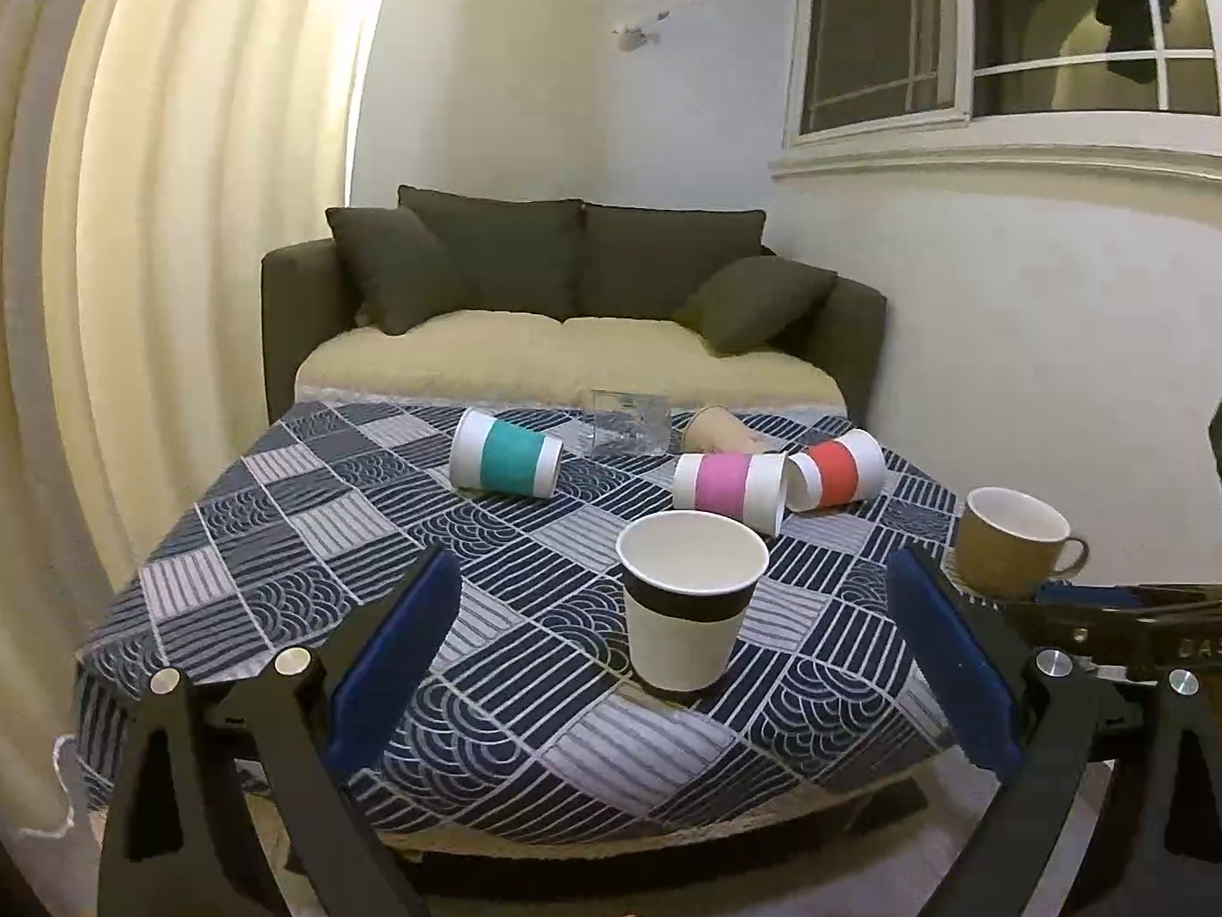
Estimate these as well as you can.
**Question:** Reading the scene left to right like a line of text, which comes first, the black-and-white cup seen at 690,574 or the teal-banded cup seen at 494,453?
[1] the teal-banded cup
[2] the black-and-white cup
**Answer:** [1] the teal-banded cup

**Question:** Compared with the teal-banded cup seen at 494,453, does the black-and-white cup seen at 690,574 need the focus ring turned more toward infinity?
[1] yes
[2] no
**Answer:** [2] no

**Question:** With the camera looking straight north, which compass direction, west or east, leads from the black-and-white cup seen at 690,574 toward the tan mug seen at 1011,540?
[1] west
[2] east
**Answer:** [2] east

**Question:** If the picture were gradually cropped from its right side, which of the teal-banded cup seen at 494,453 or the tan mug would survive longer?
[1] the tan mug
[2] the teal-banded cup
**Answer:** [2] the teal-banded cup

